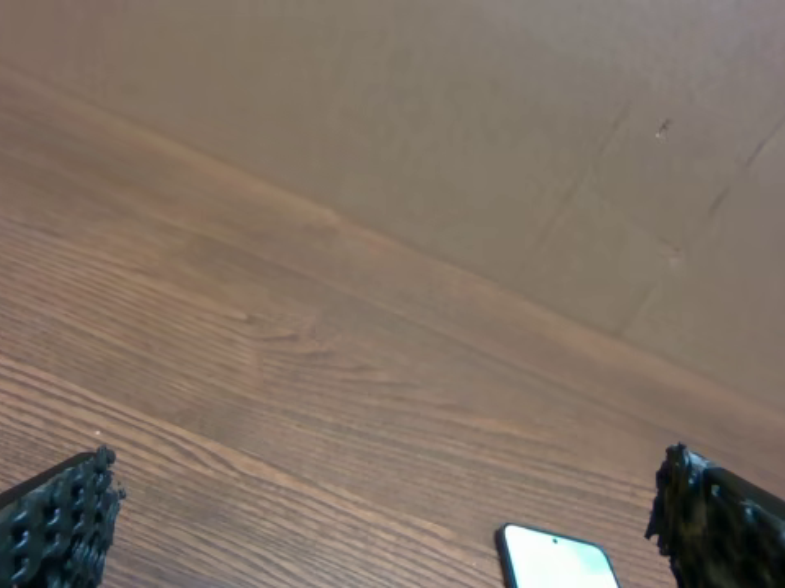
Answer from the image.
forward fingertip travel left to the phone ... 14.0 centimetres
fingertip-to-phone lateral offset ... 10.8 centimetres right
